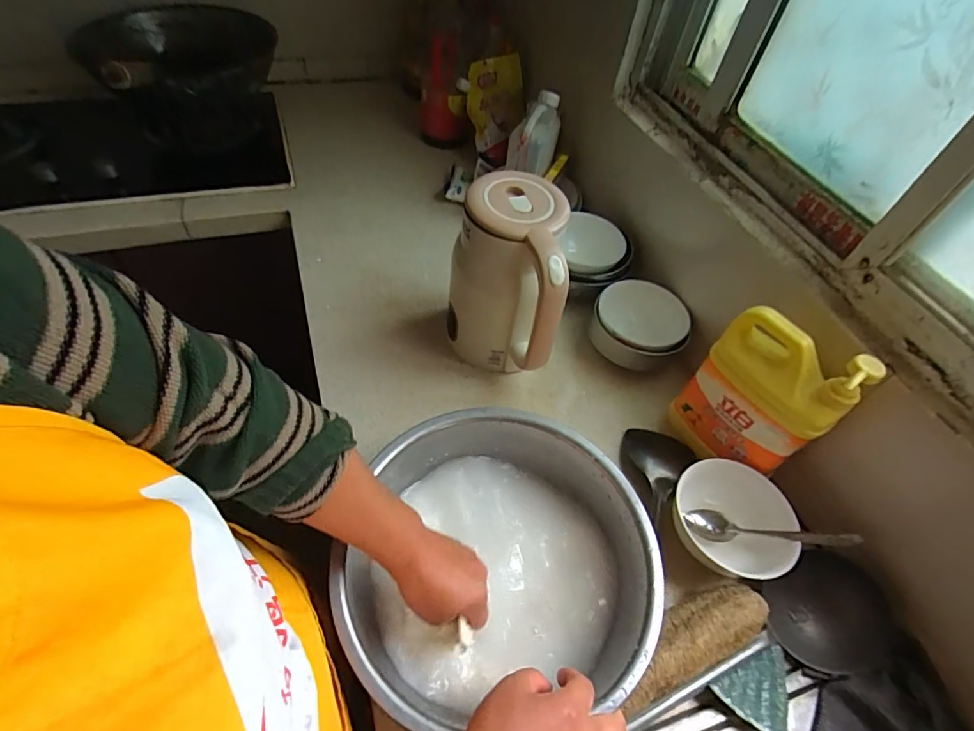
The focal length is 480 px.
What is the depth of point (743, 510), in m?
0.528
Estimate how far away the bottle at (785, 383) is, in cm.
57.5
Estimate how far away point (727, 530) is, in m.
0.539
